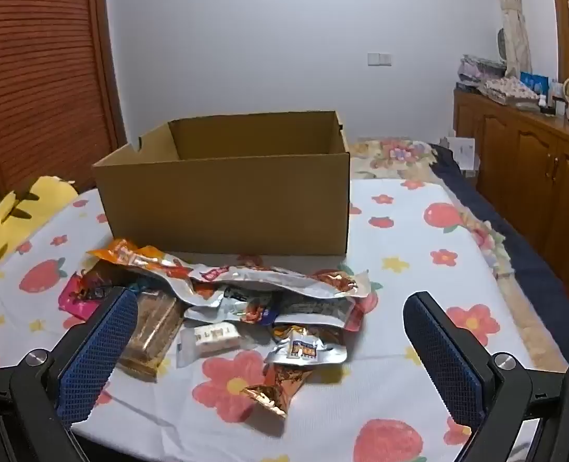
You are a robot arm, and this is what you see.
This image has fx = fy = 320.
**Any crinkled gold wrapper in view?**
yes

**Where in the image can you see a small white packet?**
(217, 335)

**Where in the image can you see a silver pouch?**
(305, 350)

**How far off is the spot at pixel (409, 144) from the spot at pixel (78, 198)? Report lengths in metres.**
1.397 m

